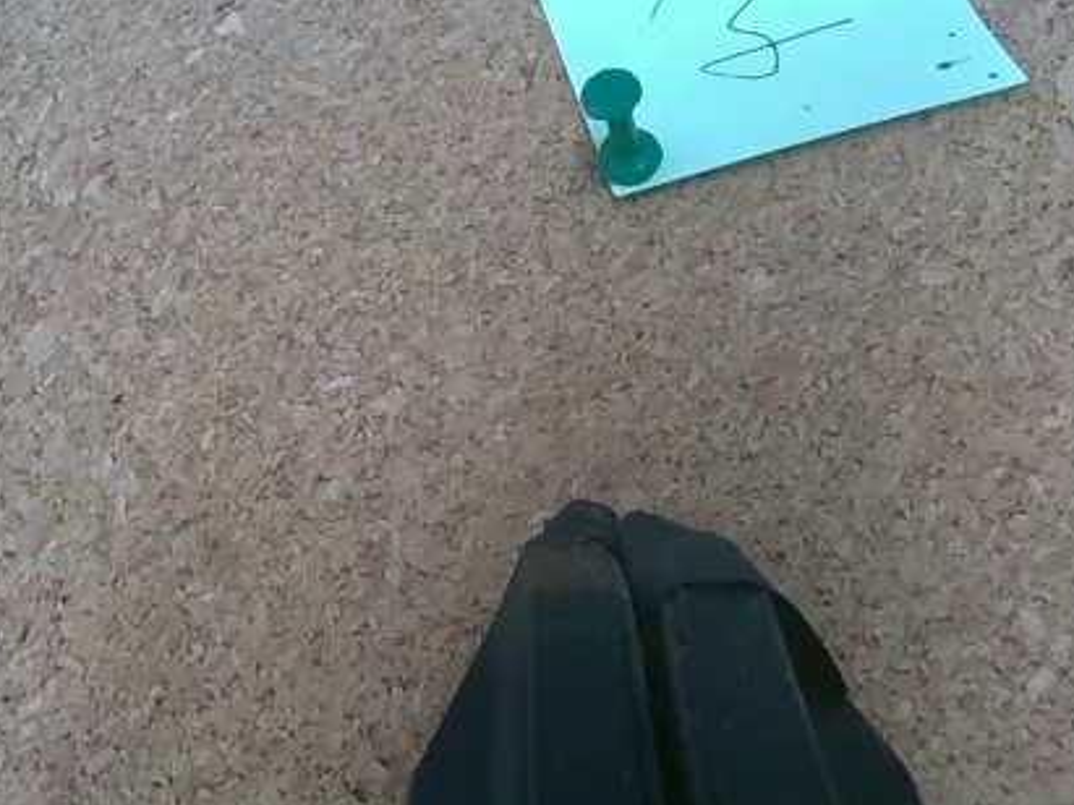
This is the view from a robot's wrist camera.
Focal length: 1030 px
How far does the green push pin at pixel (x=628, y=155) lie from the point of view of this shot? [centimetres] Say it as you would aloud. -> Twelve centimetres.
